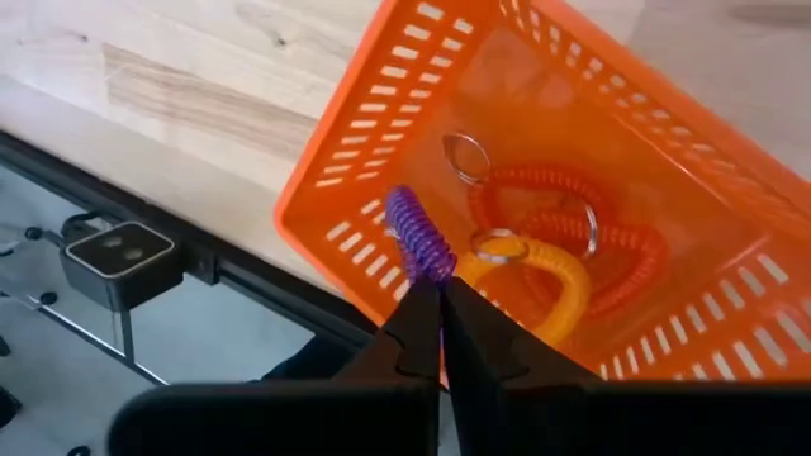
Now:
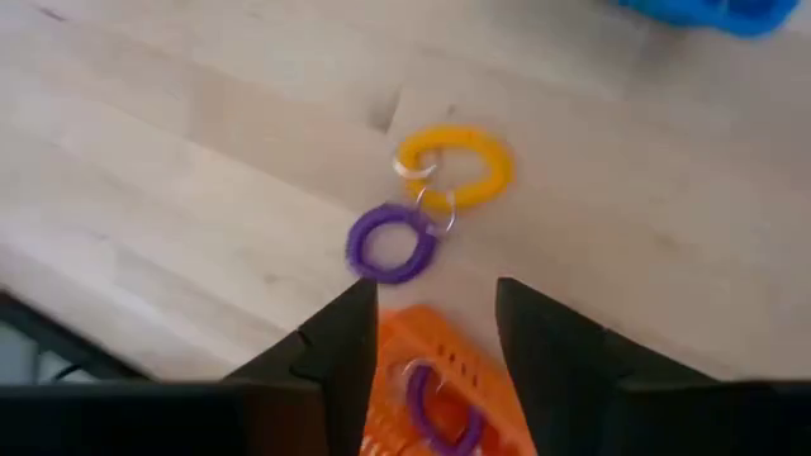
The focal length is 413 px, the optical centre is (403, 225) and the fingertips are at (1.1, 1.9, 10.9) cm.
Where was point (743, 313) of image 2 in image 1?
out of view
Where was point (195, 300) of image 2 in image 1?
[200, 101]
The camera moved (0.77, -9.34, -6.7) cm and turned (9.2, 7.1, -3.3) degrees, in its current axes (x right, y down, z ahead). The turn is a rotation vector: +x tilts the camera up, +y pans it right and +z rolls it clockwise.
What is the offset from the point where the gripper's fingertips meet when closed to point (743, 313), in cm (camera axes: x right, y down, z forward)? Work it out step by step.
Match in image 1: out of view, so can't triangulate
Depth ≈ 18.6 cm
Right of the camera ≈ 15.5 cm
Down from the camera ≈ 4.0 cm
Offset = (right, down, depth) - fingertips = (15.5, 4.0, 18.6) - (1.1, 1.9, 10.9) = (14.4, 2.1, 7.7) cm
Between the fingers? no
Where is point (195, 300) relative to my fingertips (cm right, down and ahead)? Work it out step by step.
Match in image 1: (200, 101)
Lens distortion: small
With the camera's turn undone = (200, 101) rotated by (-9.2, -7.1, 3.3) degrees = (147, 151)
Parallax in y = 151 - 300 = -149 px
Pixels from centre = 151 - 225 = -74 px
Depth = (focal length * move down - pixels from centre * move ahead) / parallax = (413 * (-9.34) - (-74) * (-6.7)) / (-149) = (-3857.42 - 495.8) / (-149) = -4353.22 / (-149) = 29.2 cm
Right of the camera = (x - centre x) * depth / focal length = (195 - 403) * 29.2 / 413 = -14.7 cm
Down from the camera = (y - centre y) * depth / focal length = (300 - 225) * 29.2 / 413 = 5.3 cm
Offset = (right, down, depth) - fingertips = (-14.7, 5.3, 29.2) - (1.1, 1.9, 10.9) = (-15.8, 3.4, 18.3) cm
Between the fingers? no
